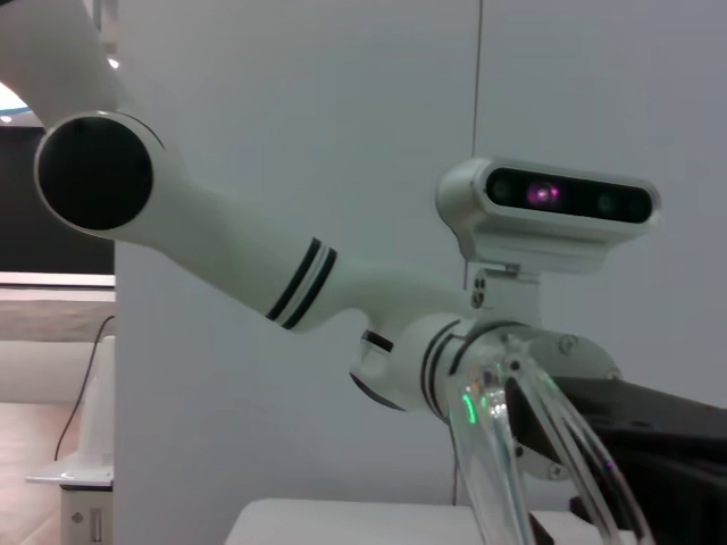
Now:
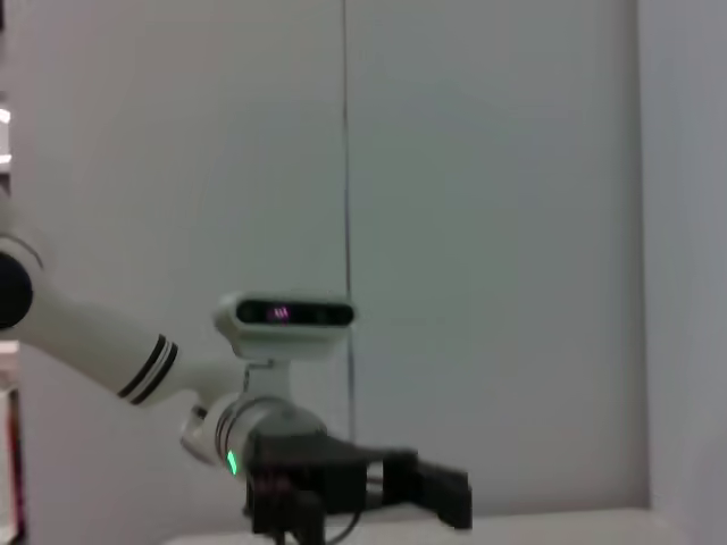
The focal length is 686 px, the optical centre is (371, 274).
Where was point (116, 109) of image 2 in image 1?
[223, 29]
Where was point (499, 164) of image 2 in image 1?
[659, 100]
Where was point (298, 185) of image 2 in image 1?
[416, 119]
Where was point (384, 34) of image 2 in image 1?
out of view
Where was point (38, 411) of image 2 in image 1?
[132, 351]
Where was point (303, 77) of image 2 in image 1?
out of view
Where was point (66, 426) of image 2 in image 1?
[160, 369]
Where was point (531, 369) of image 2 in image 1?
[679, 348]
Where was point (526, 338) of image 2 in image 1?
[677, 311]
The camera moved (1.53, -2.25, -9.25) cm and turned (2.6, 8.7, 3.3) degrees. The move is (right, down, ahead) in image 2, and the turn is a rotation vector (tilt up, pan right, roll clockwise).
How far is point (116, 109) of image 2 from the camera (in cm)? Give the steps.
In image 1: (223, 29)
Lens distortion: small
With the camera's turn undone = (223, 29) rotated by (-2.6, -8.7, -3.3) degrees = (99, 65)
Shift in y = 65 - 109 = -44 px
Pixels from centre = 65 - 274 = -209 px
Depth = (focal length · move down - pixels from centre · move ahead) / shift = (686 · (-2.25) - (-209) · (-9.25)) / (-44) = (-1543.5 - 1933.25) / (-44) = -3476.75 / (-44) = 79.0 cm
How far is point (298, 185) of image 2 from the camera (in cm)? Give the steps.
In image 1: (416, 119)
Lens distortion: small
With the camera's turn undone = (416, 119) rotated by (-2.6, -8.7, -3.3) degrees = (304, 152)
Shift in y = 152 - 185 = -33 px
Pixels from centre = 152 - 274 = -122 px
Depth = (focal length · move down - pixels from centre · move ahead) / shift = (686 · (-2.25) - (-122) · (-9.25)) / (-33) = (-1543.5 - 1128.5) / (-33) = -2672 / (-33) = 81.0 cm
